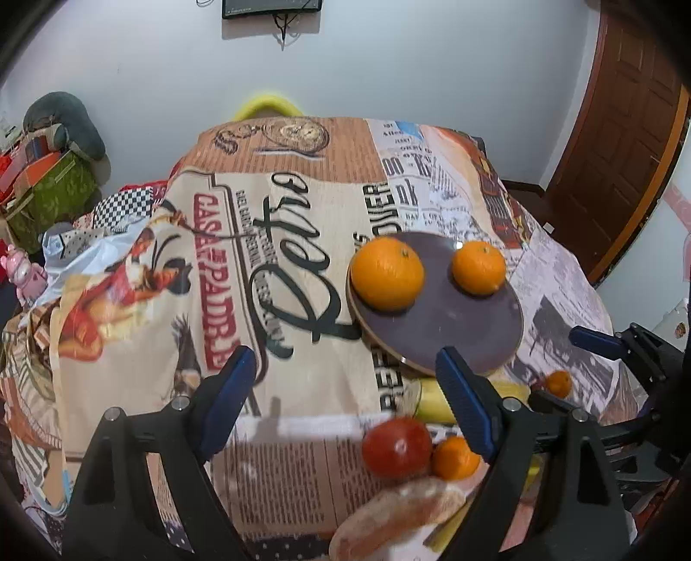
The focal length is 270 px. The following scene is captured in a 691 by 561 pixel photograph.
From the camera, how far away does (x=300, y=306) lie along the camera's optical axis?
0.245 metres

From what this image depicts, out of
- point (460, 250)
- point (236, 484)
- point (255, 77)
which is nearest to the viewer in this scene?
point (236, 484)

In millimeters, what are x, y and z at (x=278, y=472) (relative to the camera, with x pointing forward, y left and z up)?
(150, 50, -141)

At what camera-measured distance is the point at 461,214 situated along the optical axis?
0.367m

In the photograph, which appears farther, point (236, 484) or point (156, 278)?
point (156, 278)

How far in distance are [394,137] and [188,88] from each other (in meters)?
1.013

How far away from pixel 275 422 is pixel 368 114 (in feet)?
4.375

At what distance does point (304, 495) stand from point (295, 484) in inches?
0.41

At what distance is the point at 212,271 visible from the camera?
0.260m

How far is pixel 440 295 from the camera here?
0.270 meters

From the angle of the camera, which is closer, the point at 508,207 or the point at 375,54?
the point at 508,207

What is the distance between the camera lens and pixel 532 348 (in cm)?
23.9

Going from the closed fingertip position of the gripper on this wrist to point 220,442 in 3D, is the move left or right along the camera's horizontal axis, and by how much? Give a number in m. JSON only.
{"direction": "left", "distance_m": 0.040}

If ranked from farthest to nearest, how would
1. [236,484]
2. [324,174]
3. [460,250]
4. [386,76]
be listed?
1. [386,76]
2. [324,174]
3. [460,250]
4. [236,484]

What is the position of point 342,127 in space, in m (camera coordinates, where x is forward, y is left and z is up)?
(0.494, 0.008, 0.316)

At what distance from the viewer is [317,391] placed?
7.71 inches

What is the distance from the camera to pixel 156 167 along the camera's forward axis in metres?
1.011

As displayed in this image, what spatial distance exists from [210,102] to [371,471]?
133.5 centimetres

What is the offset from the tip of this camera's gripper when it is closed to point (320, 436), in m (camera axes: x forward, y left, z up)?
(0.041, 0.019, -0.084)

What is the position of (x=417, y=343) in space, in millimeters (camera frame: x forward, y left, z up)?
(224, -63, -58)

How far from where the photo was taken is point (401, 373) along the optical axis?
215mm

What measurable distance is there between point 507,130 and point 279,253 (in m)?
1.785

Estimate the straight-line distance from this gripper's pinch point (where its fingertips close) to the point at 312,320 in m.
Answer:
0.110

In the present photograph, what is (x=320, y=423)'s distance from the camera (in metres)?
0.179

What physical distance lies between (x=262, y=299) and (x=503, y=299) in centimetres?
26.1

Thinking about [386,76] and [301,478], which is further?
[386,76]

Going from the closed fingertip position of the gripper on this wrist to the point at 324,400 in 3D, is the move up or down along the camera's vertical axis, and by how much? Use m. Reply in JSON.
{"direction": "down", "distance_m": 0.061}
